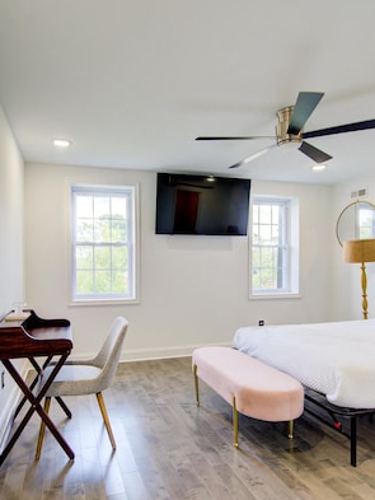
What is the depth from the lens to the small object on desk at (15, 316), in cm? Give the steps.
Edges: (4, 317), (29, 315)
Real size parallel to the image plane ≈ 18.9 cm
Size in pixels = sqrt((29 - 4)^2 + (317 - 315)^2) = 25 px
Focal length ≈ 340 px
Depth = focal length * real size / size in pixels = 340 * 18.9 / 25 = 257.0 cm
